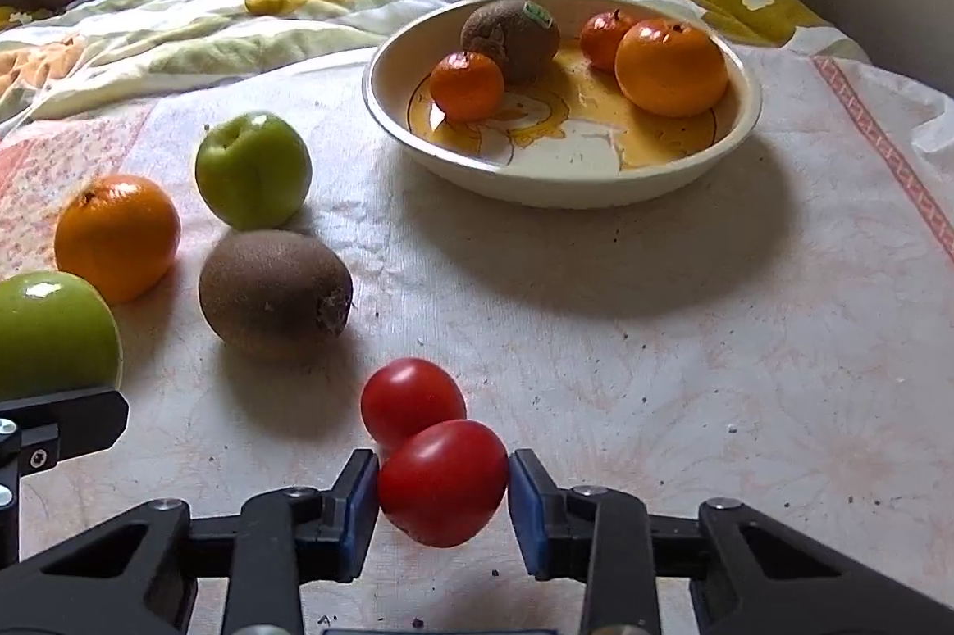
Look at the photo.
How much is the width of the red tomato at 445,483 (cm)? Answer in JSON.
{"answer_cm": 3.1}

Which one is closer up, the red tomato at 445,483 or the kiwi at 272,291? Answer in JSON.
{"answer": "red tomato"}

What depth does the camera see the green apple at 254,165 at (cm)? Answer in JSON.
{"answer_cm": 24.5}

